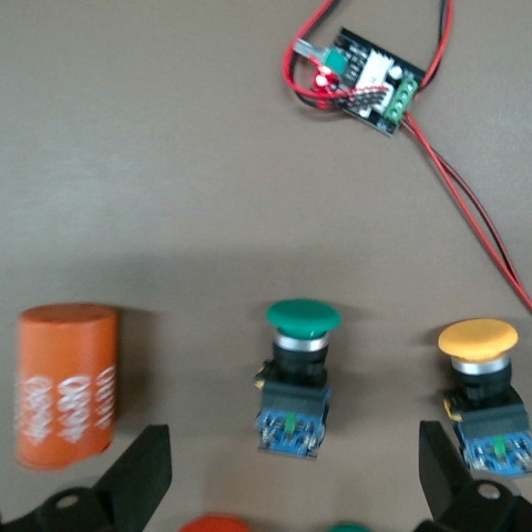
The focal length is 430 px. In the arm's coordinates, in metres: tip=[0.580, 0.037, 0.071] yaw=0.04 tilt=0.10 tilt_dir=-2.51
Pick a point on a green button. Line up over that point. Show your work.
Green button: at (296, 381)
Where the gripper would land: (313, 376)
Offset right in the image ≈ -0.009 m
Offset up in the image ≈ -0.004 m
Image right, in the arm's axes = (cos(yaw), sin(yaw)) = (cos(0.04), sin(0.04)) = (0.999, 0.040)
Image up, in the arm's axes = (-sin(yaw), cos(yaw)) = (-0.040, 0.999)
Move = offset right × image right + offset up × image up = -0.009 × (0.999, 0.040) + (-0.004) × (-0.040, 0.999) = (-0.009, -0.004) m
Goal = tip + move = (0.580, 0.037) + (-0.009, -0.004) = (0.571, 0.033) m
Distance to move = √((-0.009)² + (-0.004)²) = 0.010 m
Lined up before moving (within 0.02 m)? 0.010 < 0.02, so yes
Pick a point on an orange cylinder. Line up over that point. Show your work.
Orange cylinder: at (67, 386)
Where the gripper would land: (313, 376)
Offset right in the image ≈ -0.127 m
Offset up in the image ≈ -0.004 m
Image right, in the arm's axes = (cos(yaw), sin(yaw)) = (cos(0.04), sin(0.04)) = (0.999, 0.040)
Image up, in the arm's axes = (-sin(yaw), cos(yaw)) = (-0.040, 0.999)
Move = offset right × image right + offset up × image up = -0.127 × (0.999, 0.040) + (-0.004) × (-0.040, 0.999) = (-0.127, -0.009) m
Goal = tip + move = (0.580, 0.037) + (-0.127, -0.009) = (0.453, 0.028) m
Distance to move = √((-0.127)² + (-0.009)²) = 0.127 m
Lined up before moving (within 0.02 m)? 0.127 ≥ 0.02, so no
